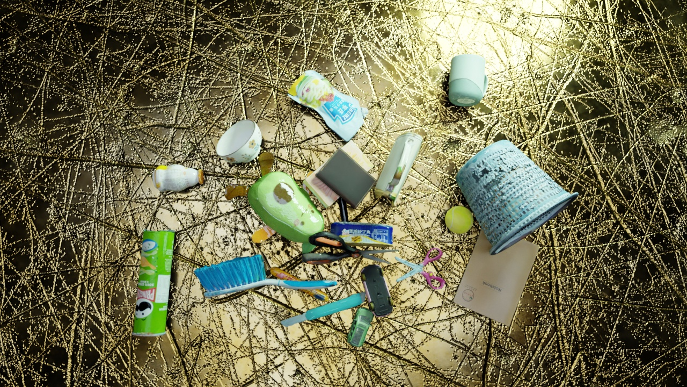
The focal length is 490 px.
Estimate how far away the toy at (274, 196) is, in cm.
113.6
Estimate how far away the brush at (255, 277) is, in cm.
112.1
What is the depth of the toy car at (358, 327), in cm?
114.1
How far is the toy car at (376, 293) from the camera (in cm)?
115.2
